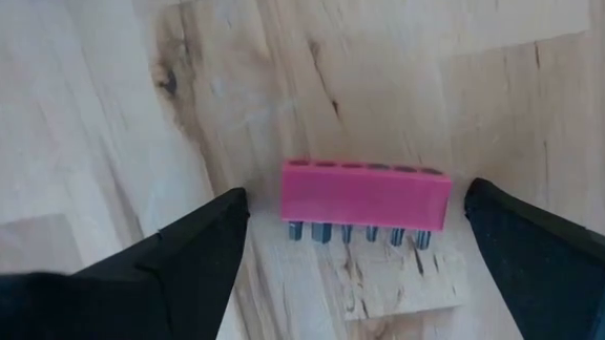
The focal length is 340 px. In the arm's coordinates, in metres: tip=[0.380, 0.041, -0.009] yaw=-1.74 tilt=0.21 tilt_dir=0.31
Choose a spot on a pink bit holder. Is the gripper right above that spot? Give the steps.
Pink bit holder: pixel (364, 195)
Going straight down, the gripper lands at: (365, 210)
Gap right in the image ≈ 0.000 m
Gap up in the image ≈ 0.008 m
Image right, in the arm's axes = (cos(yaw), sin(yaw)) = (cos(-1.74), sin(-1.74)) = (-0.168, -0.986)
Image up, in the arm's axes = (-sin(yaw), cos(yaw)) = (0.986, -0.168)
Move = gap right × image right + gap up × image up = 0.000 × (-0.168, -0.986) + 0.008 × (0.986, -0.168) = (0.008, -0.001) m
Goal = tip + move = (0.380, 0.041) + (0.008, -0.001) = (0.388, 0.040) m
Length of the move = √(0.008² + (-0.001)²) = 0.008 m
Lined up (within 0.02 m)? 0.008 < 0.02, so yes
